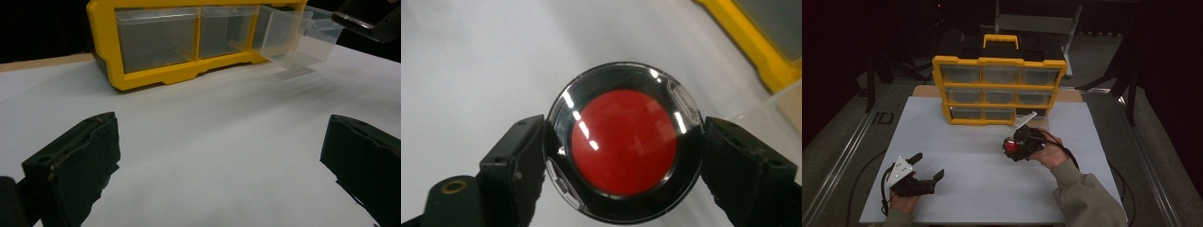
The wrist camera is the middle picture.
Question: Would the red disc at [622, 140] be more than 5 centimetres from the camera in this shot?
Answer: Yes.

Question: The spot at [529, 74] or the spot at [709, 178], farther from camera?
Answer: The spot at [529, 74].

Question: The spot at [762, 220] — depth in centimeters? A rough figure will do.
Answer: About 7 centimetres.

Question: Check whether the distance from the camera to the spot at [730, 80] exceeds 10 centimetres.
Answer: Yes.

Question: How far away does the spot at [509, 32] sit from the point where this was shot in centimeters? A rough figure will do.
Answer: About 24 centimetres.

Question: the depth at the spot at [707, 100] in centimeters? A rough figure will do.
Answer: About 23 centimetres.

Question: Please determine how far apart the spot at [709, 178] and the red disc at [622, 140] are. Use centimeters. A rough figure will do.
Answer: About 3 centimetres.

